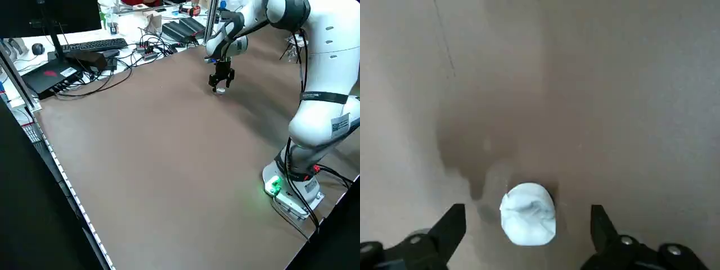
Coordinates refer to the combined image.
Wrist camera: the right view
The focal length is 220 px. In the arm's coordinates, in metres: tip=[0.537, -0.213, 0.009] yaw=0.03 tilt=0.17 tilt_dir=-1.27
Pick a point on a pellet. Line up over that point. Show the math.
Pellet: at (527, 222)
Spot straight below the gripper: (529, 209)
Error right in the picture ≈ -0.001 m
Error up in the picture ≈ -0.004 m
Picture right, in the arm's axes = (cos(yaw), sin(yaw)) = (cos(0.03), sin(0.03)) = (1.000, 0.030)
Picture up, in the arm's axes = (-sin(yaw), cos(yaw)) = (-0.030, 1.000)
Move = error right * picture right + error up * picture up = -0.001 * (1.000, 0.030) + (-0.004) * (-0.030, 1.000) = (-0.001, -0.004) m
Goal = tip + move = (0.537, -0.213) + (-0.001, -0.004) = (0.536, -0.217) m
Length of the move = sqrt((-0.001)^2 + (-0.004)^2) = 0.004 m
Lined up to begin with (within 0.02 m)? 0.004 < 0.02, so yes
